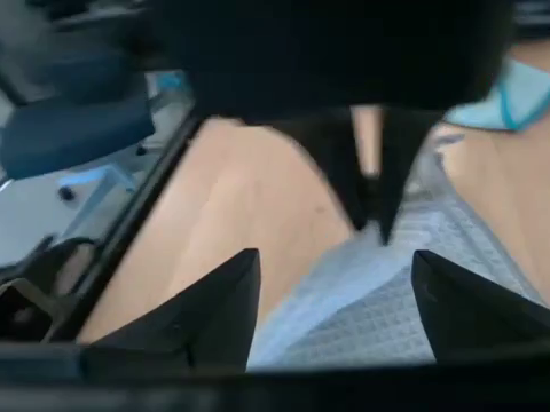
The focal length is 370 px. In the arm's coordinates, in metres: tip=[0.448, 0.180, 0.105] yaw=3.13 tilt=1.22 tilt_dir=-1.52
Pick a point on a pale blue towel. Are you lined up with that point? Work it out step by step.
Pale blue towel: at (529, 87)
Going straight down, the gripper lands at: (368, 409)
Gap right in the picture ≈ 0.177 m
Gap up in the picture ≈ 0.256 m
Picture right, in the arm's axes = (cos(yaw), sin(yaw)) = (cos(3.13), sin(3.13)) = (-1.000, 0.012)
Picture up, in the arm's axes = (-sin(yaw), cos(yaw)) = (-0.012, -1.000)
Move = gap right * picture right + gap up * picture up = 0.177 * (-1.000, 0.012) + 0.256 * (-0.012, -1.000) = (-0.180, -0.254) m
New position = tip + move = (0.448, 0.180) + (-0.180, -0.254) = (0.268, -0.074) m
Distance to move = sqrt((-0.180)^2 + (-0.254)^2) = 0.311 m
Lined up (within 0.02 m)? 0.311 >= 0.02, so no
